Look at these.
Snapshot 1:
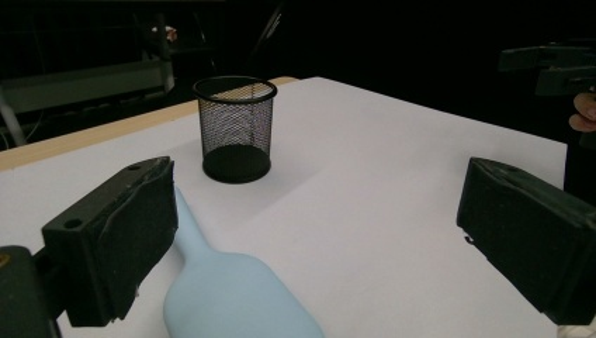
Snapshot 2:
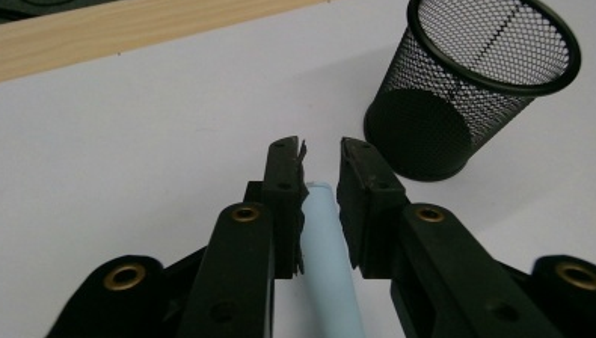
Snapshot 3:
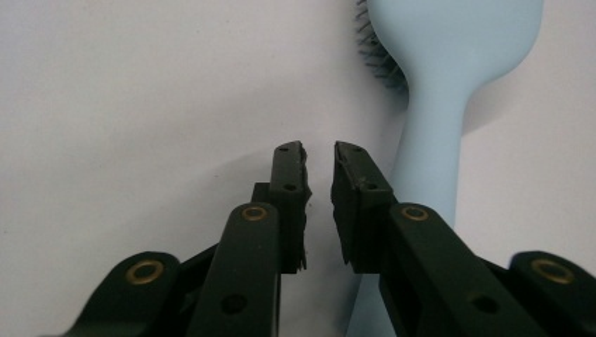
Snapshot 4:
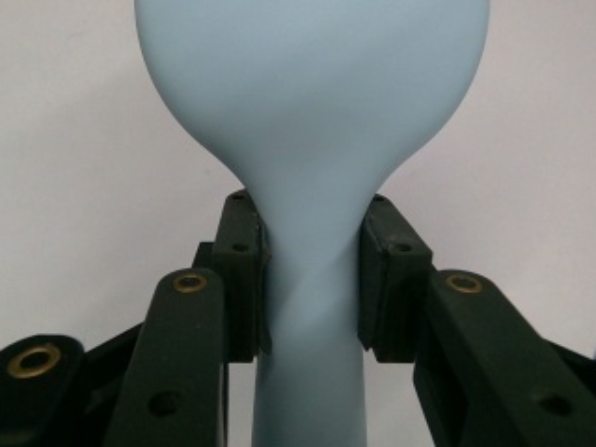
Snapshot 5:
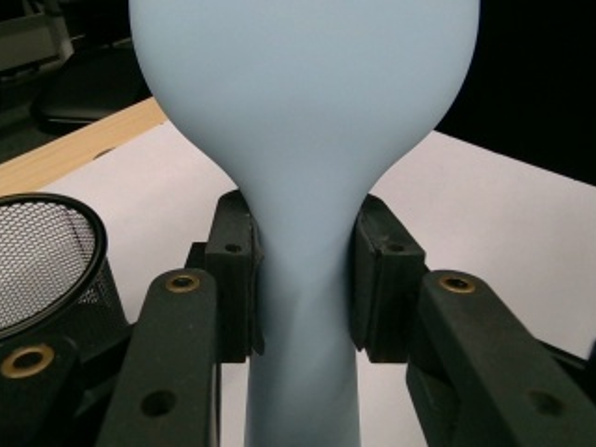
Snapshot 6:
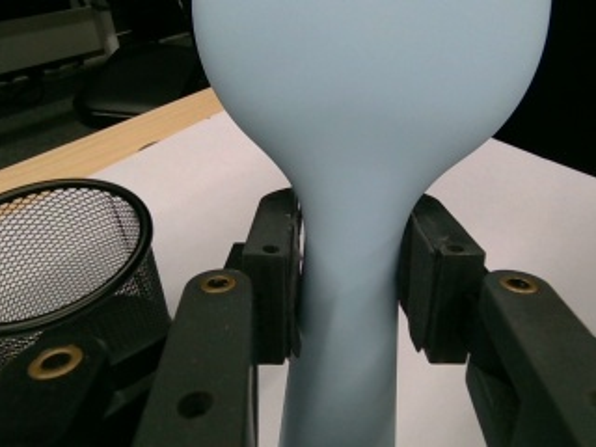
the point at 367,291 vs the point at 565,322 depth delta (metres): 0.034
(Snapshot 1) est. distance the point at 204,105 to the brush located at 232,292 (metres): 0.192
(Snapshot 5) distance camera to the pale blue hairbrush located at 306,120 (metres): 0.075
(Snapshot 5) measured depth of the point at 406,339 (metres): 0.086
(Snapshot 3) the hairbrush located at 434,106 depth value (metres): 0.109
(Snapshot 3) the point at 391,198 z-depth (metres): 0.078
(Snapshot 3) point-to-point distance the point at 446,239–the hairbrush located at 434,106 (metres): 0.061
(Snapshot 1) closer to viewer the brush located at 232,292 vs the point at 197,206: brush located at 232,292
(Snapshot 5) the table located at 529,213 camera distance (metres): 0.374
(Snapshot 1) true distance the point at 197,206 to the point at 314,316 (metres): 0.160
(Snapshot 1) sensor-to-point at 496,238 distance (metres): 0.079
